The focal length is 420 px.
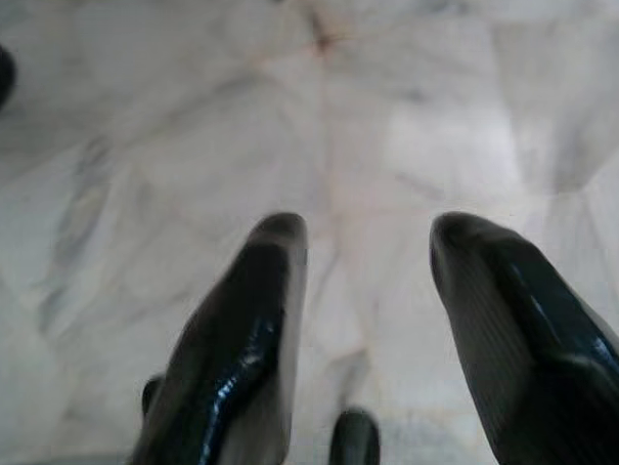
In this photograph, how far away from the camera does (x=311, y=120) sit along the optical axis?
83.6 centimetres

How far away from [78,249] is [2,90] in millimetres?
426

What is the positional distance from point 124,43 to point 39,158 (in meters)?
0.32

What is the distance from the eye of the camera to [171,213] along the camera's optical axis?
2.713ft

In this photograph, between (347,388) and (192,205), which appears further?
(192,205)

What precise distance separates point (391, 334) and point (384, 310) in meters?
0.04

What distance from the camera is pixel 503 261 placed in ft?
0.22

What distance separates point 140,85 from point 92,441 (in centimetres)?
72.7

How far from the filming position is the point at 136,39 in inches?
36.77

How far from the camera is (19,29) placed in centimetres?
99.8

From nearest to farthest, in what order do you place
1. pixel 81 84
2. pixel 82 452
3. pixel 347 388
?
pixel 347 388, pixel 82 452, pixel 81 84

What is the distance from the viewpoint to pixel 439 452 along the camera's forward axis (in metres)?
0.62

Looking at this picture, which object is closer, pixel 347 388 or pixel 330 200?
pixel 347 388

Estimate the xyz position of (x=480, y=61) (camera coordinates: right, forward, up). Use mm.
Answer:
(346, 826, 345)

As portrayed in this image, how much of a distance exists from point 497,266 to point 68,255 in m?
0.93

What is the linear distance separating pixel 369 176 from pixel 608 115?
47.4cm

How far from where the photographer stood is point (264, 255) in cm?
7.0

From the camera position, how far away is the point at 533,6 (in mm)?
836

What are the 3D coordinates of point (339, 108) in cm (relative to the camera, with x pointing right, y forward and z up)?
(5.9, 83.5, 25.3)

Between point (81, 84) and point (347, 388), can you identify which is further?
point (81, 84)

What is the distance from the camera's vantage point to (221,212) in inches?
32.16

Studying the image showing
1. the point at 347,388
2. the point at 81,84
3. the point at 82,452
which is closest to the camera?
the point at 347,388

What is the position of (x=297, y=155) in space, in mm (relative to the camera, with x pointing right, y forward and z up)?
(-26, 824, 155)
